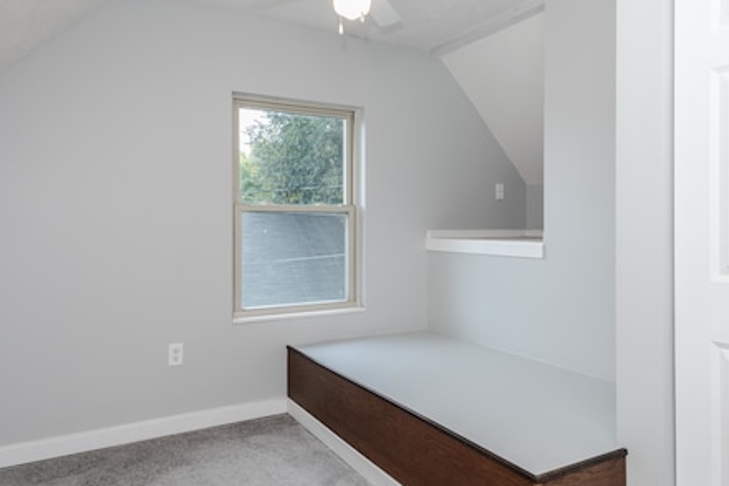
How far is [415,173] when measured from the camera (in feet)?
11.9

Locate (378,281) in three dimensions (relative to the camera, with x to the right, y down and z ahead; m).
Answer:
(0.09, 0.24, 3.54)

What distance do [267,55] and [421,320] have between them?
6.44ft

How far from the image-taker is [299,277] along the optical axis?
11.2 ft

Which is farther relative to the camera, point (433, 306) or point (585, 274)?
point (433, 306)

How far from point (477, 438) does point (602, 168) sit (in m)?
1.49

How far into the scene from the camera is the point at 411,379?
2600 mm

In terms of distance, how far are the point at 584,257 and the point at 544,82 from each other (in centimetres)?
110

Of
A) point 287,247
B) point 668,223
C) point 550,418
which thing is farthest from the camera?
point 287,247

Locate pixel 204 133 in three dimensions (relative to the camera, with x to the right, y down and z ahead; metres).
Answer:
(-0.88, -0.60, 2.97)

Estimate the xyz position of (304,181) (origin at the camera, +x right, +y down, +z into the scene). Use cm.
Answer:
(-38, -38, 340)

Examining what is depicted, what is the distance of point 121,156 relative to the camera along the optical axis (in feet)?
9.08

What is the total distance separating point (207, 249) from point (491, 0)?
203 centimetres

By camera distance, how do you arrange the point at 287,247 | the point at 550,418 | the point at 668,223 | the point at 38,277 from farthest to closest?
the point at 287,247
the point at 38,277
the point at 550,418
the point at 668,223

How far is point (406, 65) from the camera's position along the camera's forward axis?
11.8 feet

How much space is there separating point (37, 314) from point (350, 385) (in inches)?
60.1

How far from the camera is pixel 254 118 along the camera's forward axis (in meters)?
3.22

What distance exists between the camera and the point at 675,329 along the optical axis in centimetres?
165

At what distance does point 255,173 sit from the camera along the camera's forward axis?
3238mm

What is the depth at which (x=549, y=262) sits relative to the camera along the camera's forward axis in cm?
288

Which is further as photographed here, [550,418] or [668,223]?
[550,418]

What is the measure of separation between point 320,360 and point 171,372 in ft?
2.62

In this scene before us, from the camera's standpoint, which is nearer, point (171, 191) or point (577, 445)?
point (577, 445)
